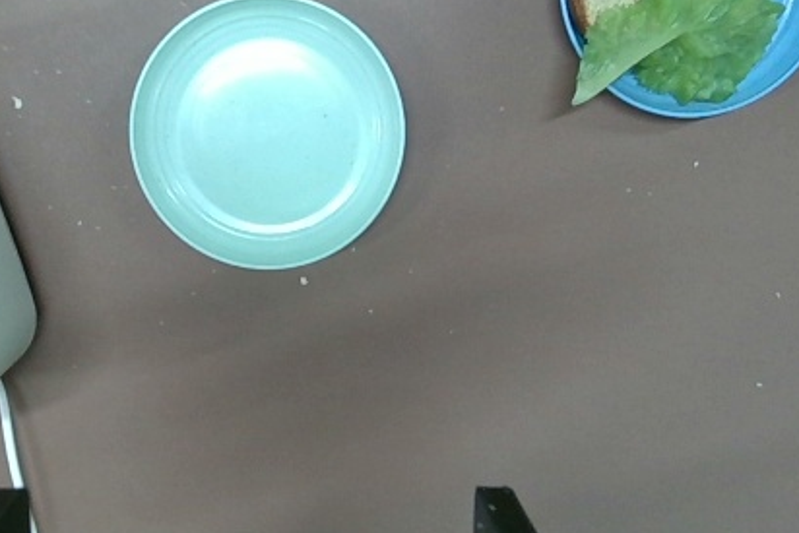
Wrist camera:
**Which horizontal direction should the blue plate seen at (268, 113) be moved so that it is in the centre of the image, not off to one side? Answer in JSON.**
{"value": "right"}

**Does the blue plate seen at (268, 113) measure wider than 0.09m? Answer in JSON.**
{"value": true}

